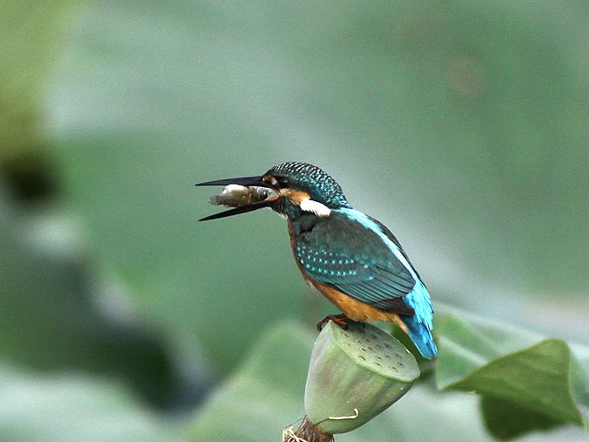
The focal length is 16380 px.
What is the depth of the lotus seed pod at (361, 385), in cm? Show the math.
Edges: (306, 377), (419, 376)
True size ≈ 4.6 cm
Size in pixels = √((419 − 306)² + (377 − 376)²) = 113 px
Distance from the camera = focal length × true size / size in pixels = 16380 × 4.6 / 113 = 666.8 cm
